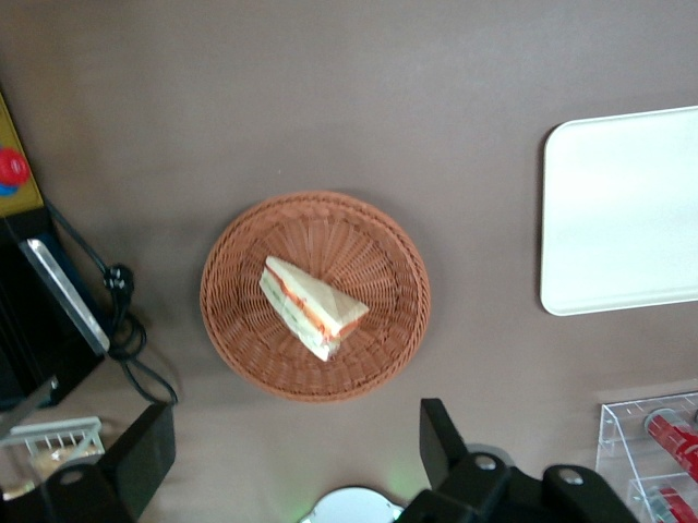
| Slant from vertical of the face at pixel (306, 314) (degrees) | 46 deg |
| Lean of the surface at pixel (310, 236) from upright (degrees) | 87 deg |
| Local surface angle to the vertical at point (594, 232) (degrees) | 89 deg |
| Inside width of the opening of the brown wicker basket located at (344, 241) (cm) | 27 centimeters |
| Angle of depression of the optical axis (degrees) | 72 deg |
